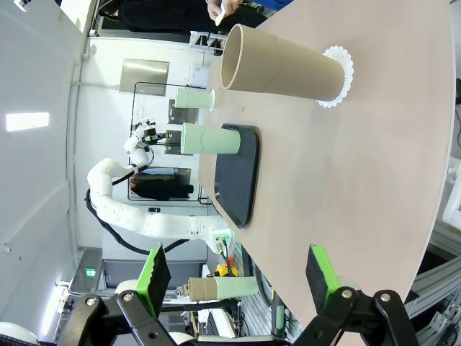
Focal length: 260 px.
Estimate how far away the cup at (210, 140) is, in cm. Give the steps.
Physical size ≈ 7.1 cm
Endpoints: (210, 127), (210, 153)
Apparent size = 153 − 127 = 26 px
Depth = focal length × physical size / apparent size = 260 × 7.1 / 26 = 71.0 cm
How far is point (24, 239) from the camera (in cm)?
222.9
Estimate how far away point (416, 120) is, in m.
0.217
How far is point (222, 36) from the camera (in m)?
2.932
